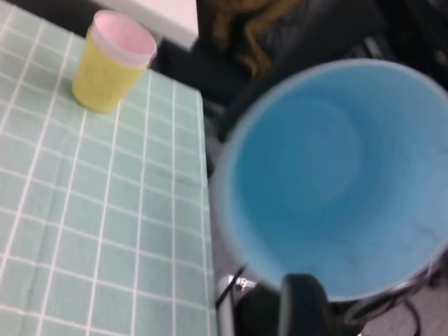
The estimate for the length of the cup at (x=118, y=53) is 11.5 cm.
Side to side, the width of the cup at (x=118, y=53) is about 6.7 cm.
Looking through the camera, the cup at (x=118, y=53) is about 55.6 cm away.
